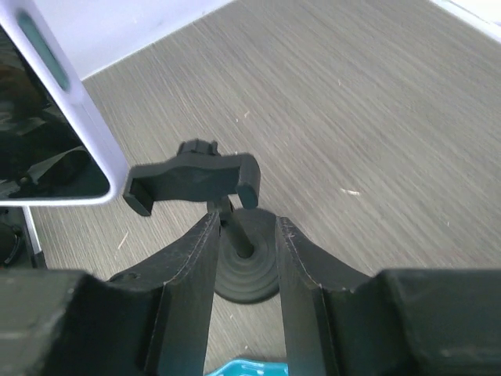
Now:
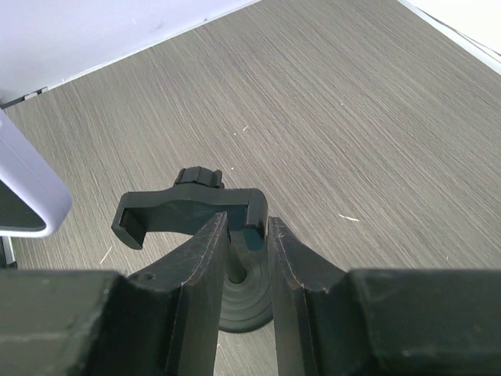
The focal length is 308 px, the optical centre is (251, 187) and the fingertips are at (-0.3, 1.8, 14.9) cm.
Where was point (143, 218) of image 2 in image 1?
[150, 188]
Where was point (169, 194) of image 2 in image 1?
[171, 163]
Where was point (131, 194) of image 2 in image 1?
[138, 167]
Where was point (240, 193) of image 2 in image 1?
[233, 158]
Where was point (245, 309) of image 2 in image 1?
[254, 281]
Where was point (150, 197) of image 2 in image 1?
[155, 168]
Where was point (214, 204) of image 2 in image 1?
[211, 168]
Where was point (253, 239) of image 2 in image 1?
[248, 199]
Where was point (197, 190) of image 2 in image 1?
[196, 158]
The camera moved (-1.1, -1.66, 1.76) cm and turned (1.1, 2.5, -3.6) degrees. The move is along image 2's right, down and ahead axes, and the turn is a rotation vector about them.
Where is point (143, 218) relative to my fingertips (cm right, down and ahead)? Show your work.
In image 1: (150, 188)
Lens distortion: small
Corrected for the turn = (150, 188) rotated by (-1.1, -2.5, 3.6) degrees = (135, 187)
Shift in y = 187 − 218 = -31 px
Pixels from centre = 187 − 187 = 0 px
Depth = (focal length × move down − pixels from centre × move ahead) ÷ shift = (308 × (-1.66) − 0 × 1.76) ÷ (-31) = (-511.28 − 0) ÷ (-31) = -511.28 ÷ (-31) = 16.5 cm
Right of the camera = (x − centre x) × depth ÷ focal length = (143 − 251) × 16.5 ÷ 308 = -5.8 cm
Down from the camera = (y − centre y) × depth ÷ focal length = (218 − 187) × 16.5 ÷ 308 = 1.7 cm
From the fingertips = (right, down, depth) − fingertips = (-5.8, 1.7, 16.5) − (-0.3, 1.8, 14.9) = (-5.5, -0.1, 1.6) cm
Between the fingers? no
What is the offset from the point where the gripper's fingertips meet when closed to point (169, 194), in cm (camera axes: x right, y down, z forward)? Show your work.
In image 1: (171, 163)
Lens distortion: small
Corrected for the turn = (171, 163) rotated by (-1.1, -2.5, 3.6) degrees = (158, 163)
Shift in y = 163 − 194 = -31 px
Pixels from centre = 163 − 187 = -24 px
Depth = (focal length × move down − pixels from centre × move ahead) ÷ shift = (308 × (-1.66) − (-24) × 1.76) ÷ (-31) = (-511.28 − (-42.24)) ÷ (-31) = -469.04 ÷ (-31) = 15.1 cm
Right of the camera = (x − centre x) × depth ÷ focal length = (169 − 251) × 15.1 ÷ 308 = -4.0 cm
Down from the camera = (y − centre y) × depth ÷ focal length = (194 − 187) × 15.1 ÷ 308 = 0.3 cm
From the fingertips = (right, down, depth) − fingertips = (-4.0, 0.3, 15.1) − (-0.3, 1.8, 14.9) = (-3.7, -1.5, 0.2) cm
Between the fingers? maybe
